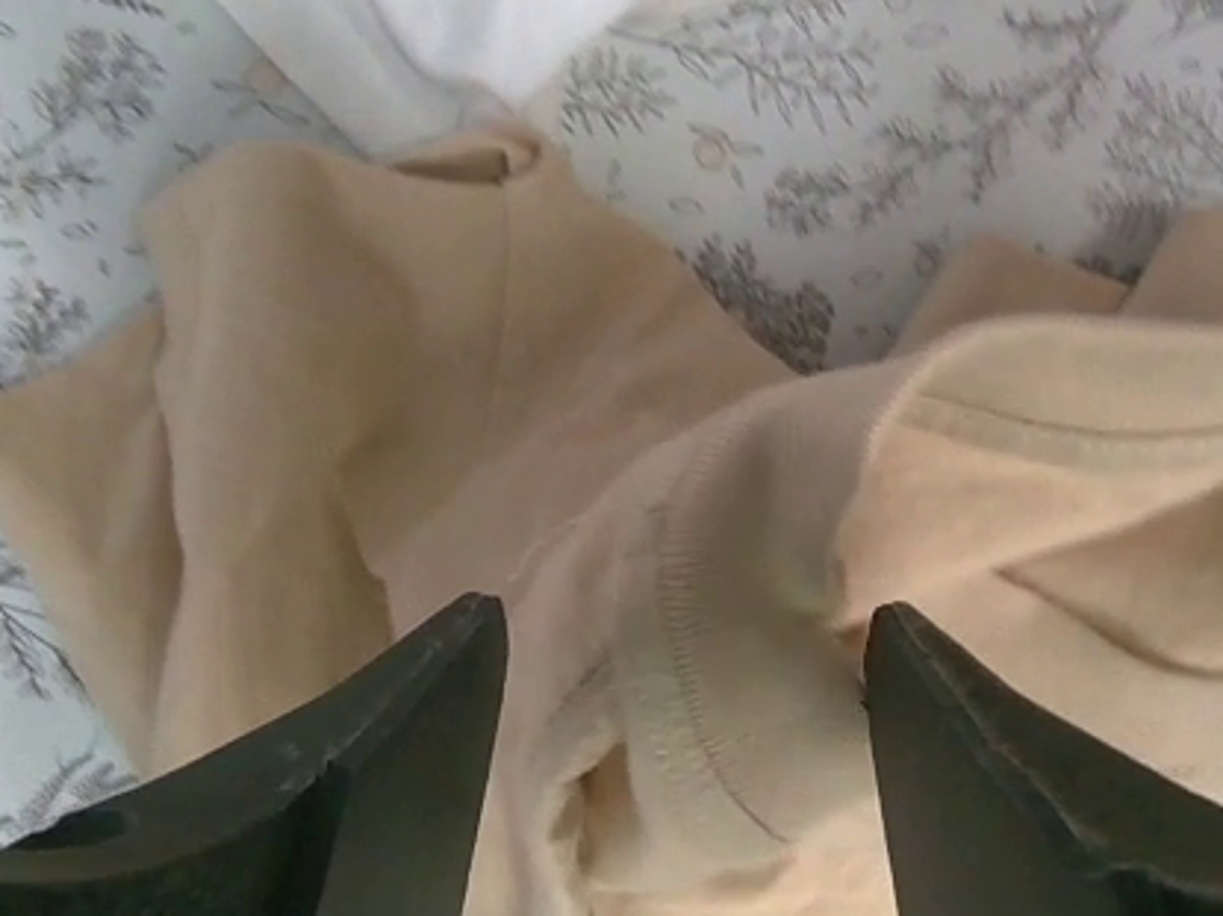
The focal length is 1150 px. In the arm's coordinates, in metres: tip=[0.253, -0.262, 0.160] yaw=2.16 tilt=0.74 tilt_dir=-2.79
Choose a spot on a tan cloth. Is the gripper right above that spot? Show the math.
Tan cloth: pixel (434, 378)
Where the gripper would land: (664, 615)
Gap right in the picture ≈ -0.030 m
Gap up in the picture ≈ 0.023 m
Picture right, in the arm's axes = (cos(yaw), sin(yaw)) = (cos(2.16), sin(2.16)) = (-0.556, 0.831)
Picture up, in the arm's axes = (-sin(yaw), cos(yaw)) = (-0.831, -0.556)
Move = gap right × picture right + gap up × picture up = -0.030 × (-0.556, 0.831) + 0.023 × (-0.831, -0.556) = (-0.002, -0.038) m
Target = tip + move = (0.253, -0.262) + (-0.002, -0.038) = (0.251, -0.300) m
Length of the move = √((-0.002)² + (-0.038)²) = 0.038 m
Lined up (within 0.02 m)? 0.038 ≥ 0.02, so no
